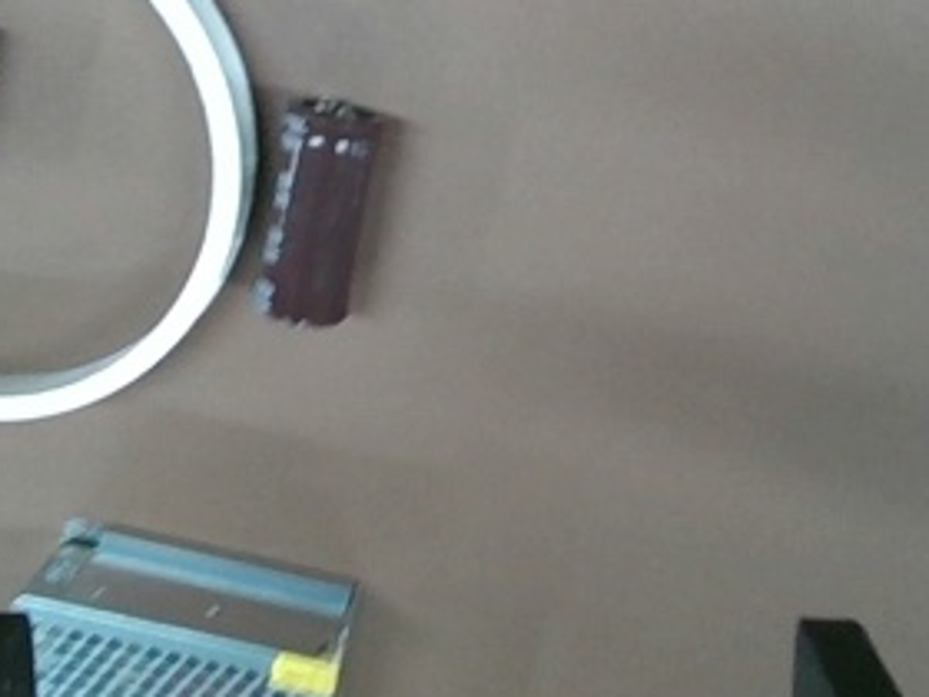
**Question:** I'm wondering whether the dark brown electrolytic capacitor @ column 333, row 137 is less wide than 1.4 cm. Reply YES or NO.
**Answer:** NO

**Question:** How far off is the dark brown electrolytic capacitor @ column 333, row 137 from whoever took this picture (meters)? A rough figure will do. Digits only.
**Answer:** 0.36

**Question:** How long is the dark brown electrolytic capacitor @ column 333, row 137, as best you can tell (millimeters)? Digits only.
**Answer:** 64

